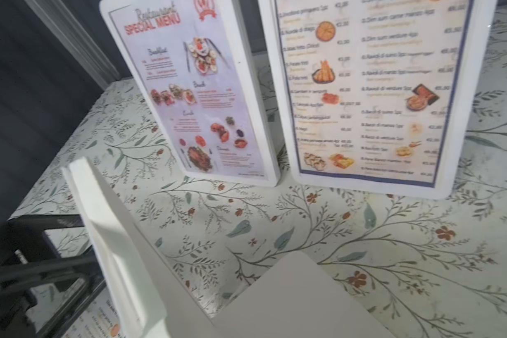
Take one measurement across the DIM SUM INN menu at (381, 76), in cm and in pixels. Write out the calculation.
Physical span ~ 13.9 cm
Edge pixels: (286, 76), (456, 76)
Span in the image = 456 - 286 = 170 px
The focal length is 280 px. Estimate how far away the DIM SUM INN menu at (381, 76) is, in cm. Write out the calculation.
Distance from the camera = focal length * physical span / span in the image = 280 * 13.9 / 170 = 22.9 cm
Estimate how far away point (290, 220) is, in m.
0.332
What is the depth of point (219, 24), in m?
0.254
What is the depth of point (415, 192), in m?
0.288
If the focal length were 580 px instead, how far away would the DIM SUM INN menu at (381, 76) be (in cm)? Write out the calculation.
Distance from the camera = focal length * physical span / span in the image = 580 * 13.9 / 170 = 47.4 cm
